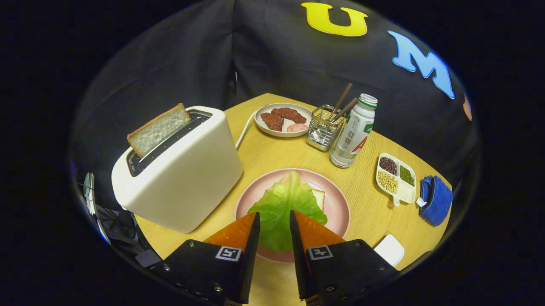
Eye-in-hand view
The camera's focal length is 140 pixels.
Query: what is distance between the spot at (291, 57) and the lettuce at (283, 204)
Measure in centimetres. Number only.
Result: 68.1
Query: Estimate how far from the lens the lettuce at (283, 204) is. Measure in centimetres. Number only.
Result: 19.8
Query: what depth is the spot at (348, 239) at
Measure in centimetres. Number only.
Result: 18.2
Query: Please estimate how far the spot at (375, 97) lies from the spot at (348, 239). Measure in centimetres. Number only.
Result: 59.8
Query: Taking depth into account, what's the distance between the spot at (373, 194) and the spot at (169, 126) in centimetres? Number only.
Result: 43.8
Query: Please report the distance between the lens and the spot at (254, 92). Measure in centimetres. Number only.
Result: 73.7
Query: How distant is the spot at (254, 92) from the spot at (367, 190) in centimetres? Number only.
Result: 78.7
